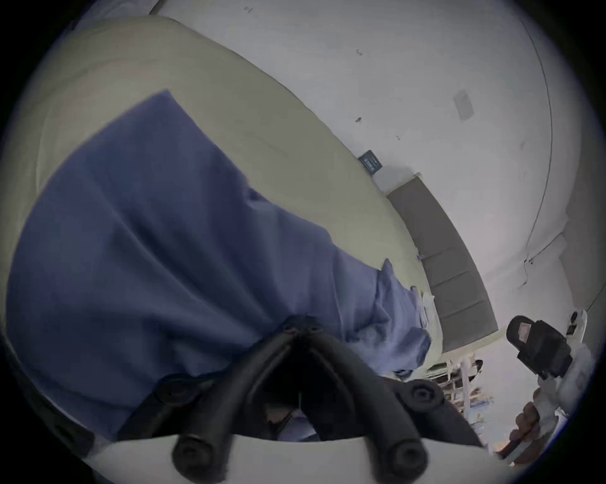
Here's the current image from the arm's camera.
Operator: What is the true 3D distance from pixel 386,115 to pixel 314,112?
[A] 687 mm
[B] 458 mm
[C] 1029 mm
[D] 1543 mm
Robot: B
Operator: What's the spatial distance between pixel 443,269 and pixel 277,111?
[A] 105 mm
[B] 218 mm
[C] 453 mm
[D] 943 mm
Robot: D
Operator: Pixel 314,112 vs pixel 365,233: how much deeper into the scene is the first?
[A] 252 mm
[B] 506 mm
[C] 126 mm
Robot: B
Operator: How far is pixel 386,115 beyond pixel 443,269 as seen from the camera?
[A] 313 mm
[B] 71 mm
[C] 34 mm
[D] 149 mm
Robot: D
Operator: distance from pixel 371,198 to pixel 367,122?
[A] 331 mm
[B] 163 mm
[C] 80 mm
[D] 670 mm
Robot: D
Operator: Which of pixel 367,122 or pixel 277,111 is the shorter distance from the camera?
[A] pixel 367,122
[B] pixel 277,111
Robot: B
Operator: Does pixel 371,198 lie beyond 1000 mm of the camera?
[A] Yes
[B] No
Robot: B
